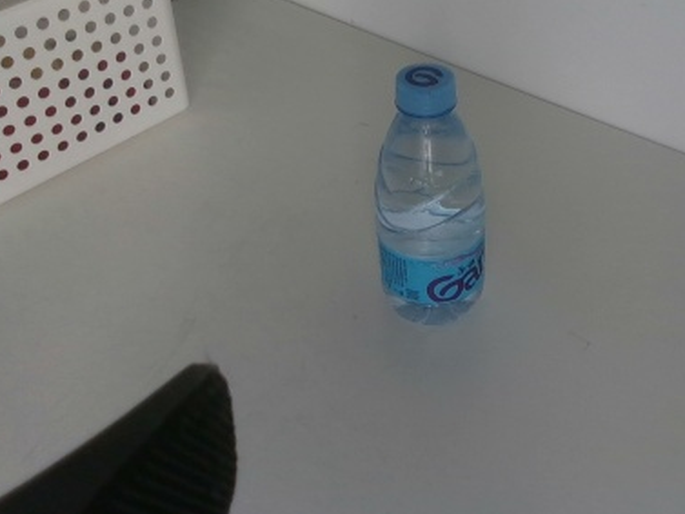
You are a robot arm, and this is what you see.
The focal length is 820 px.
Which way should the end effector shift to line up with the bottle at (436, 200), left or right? left
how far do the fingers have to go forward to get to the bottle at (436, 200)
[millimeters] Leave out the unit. 313
